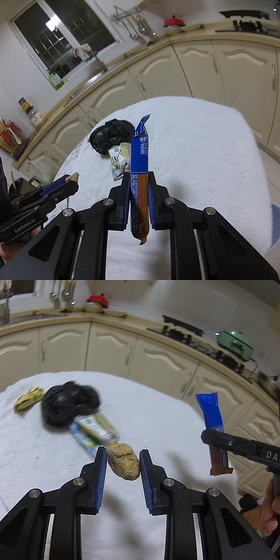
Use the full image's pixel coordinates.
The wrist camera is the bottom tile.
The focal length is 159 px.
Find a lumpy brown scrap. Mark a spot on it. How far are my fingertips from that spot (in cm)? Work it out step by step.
Where the fingertips would meet: at (122, 457), depth: about 13.1 cm
Lumpy brown scrap: at (123, 461), depth: about 11.8 cm
Ahead = object depth - fingertip depth = 11.8 - 13.1 = -1.3 cm
Right of the fingertips: about 0.2 cm
Down from the fingertips: about -0.1 cm
Total distance = sqrt(ahead^2 + right^2 + down^2) = sqrt((-1.3)^2 + 0.2^2 + (-0.1)^2) = 1.3 cm
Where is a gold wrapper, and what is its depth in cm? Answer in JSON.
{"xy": [29, 398], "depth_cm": 29.3}
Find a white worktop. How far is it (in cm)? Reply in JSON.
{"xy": [25, 464], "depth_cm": 20.8}
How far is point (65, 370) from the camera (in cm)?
110.1
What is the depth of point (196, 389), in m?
0.93
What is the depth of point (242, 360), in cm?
74.7
